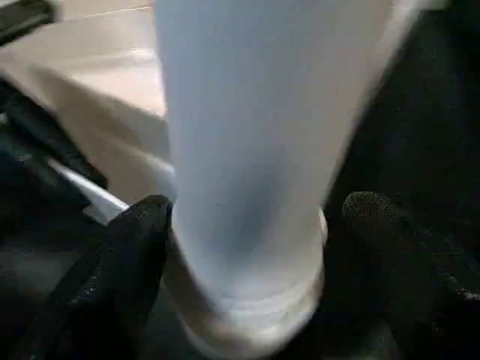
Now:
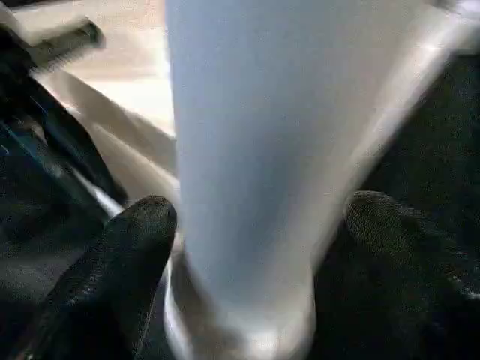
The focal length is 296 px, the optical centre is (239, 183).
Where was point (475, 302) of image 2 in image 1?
on the gripper
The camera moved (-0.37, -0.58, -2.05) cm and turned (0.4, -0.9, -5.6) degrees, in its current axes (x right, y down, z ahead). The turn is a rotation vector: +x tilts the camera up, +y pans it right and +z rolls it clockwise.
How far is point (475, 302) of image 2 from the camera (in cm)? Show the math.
Same point in image 1: it moves with the camera, so can't triangulate
Depth by eye ≈ 5.2 cm
